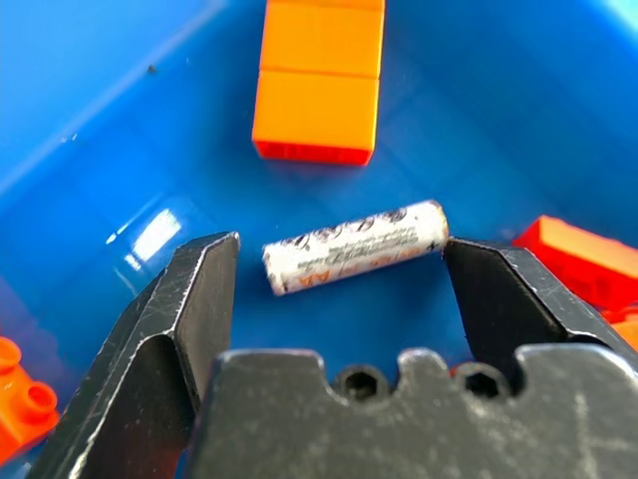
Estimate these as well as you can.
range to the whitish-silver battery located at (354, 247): 10 centimeters
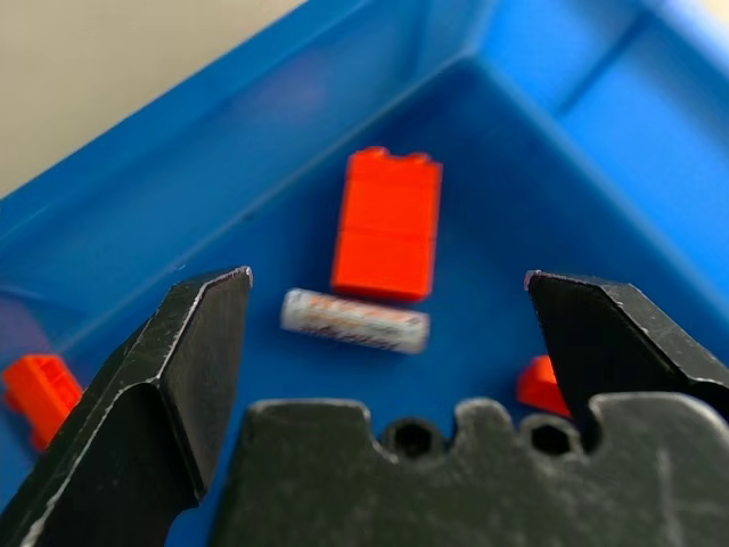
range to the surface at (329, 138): 19 centimeters
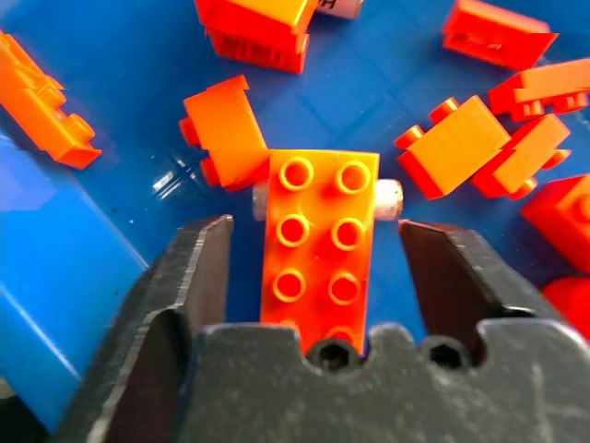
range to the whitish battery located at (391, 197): 11 centimeters
